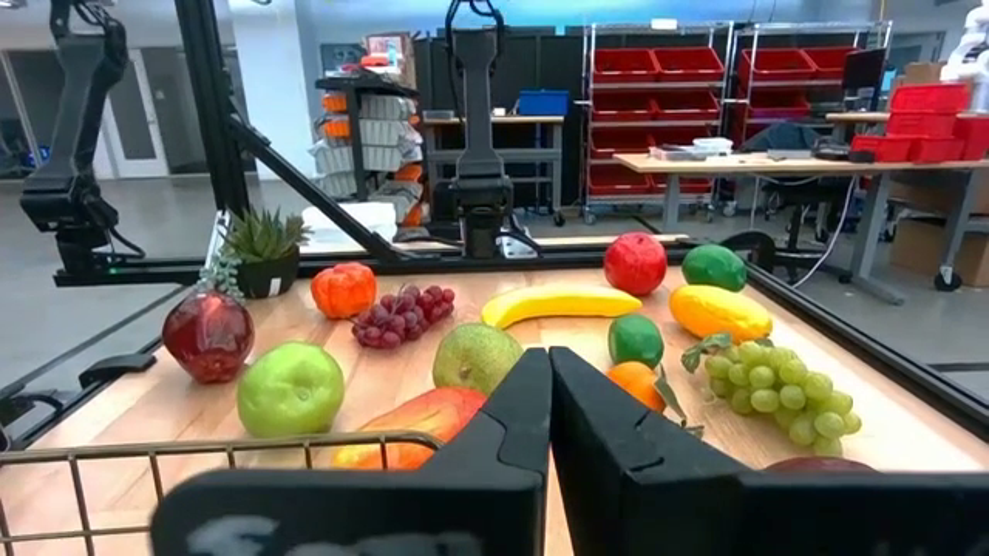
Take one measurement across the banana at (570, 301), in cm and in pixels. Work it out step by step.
Physical size ≈ 17.4 cm
Edges: (483, 311), (630, 295)
Size in pixels = sqrt((630 - 483)^2 + (311 - 295)^2) = 148 px
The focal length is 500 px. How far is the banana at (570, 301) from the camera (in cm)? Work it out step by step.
Distance = focal length * physical size / size in pixels = 500 * 17.4 / 148 = 58.8 cm
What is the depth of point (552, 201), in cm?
457.7
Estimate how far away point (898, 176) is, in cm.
302.4
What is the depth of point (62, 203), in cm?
69.1
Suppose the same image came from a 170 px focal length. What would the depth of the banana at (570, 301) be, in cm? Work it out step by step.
Distance = focal length * physical size / size in pixels = 170 * 17.4 / 148 = 20.0 cm
